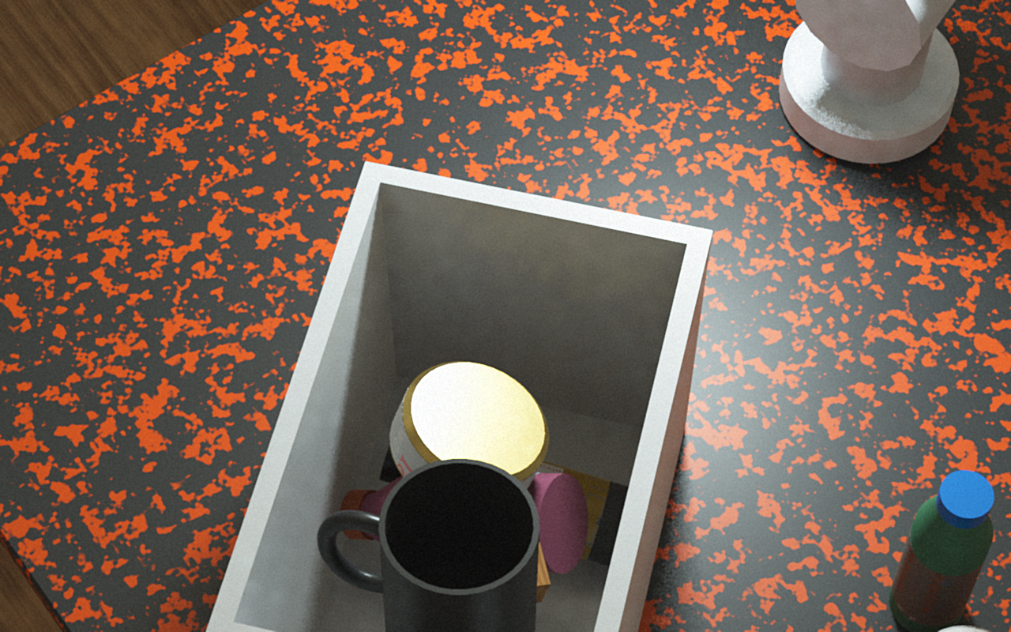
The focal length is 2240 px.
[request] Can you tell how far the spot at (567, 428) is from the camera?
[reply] 143 centimeters
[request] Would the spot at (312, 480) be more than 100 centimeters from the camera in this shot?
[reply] Yes
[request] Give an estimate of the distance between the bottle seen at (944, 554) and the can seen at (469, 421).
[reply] 28 centimeters
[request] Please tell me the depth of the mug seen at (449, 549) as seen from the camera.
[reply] 121 centimeters
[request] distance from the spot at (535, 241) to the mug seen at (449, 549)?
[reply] 19 centimeters
